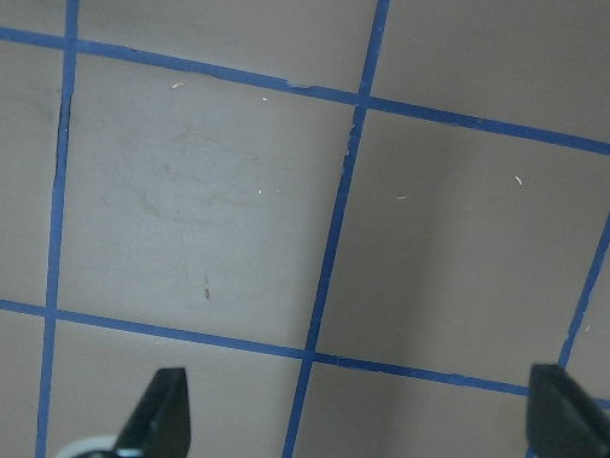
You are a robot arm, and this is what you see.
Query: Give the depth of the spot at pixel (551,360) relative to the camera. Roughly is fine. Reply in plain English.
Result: Maybe 53 cm.
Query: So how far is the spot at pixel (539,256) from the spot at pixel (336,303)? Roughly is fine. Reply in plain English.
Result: It comes to 19 cm.
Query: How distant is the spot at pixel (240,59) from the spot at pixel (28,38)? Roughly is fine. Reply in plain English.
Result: That's roughly 17 cm.
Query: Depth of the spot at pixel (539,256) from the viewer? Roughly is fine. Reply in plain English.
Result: I'd say 50 cm.
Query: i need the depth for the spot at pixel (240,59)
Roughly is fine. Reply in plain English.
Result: Maybe 46 cm.
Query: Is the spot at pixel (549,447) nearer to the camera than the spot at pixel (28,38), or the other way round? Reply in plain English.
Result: I'd say the spot at pixel (549,447).
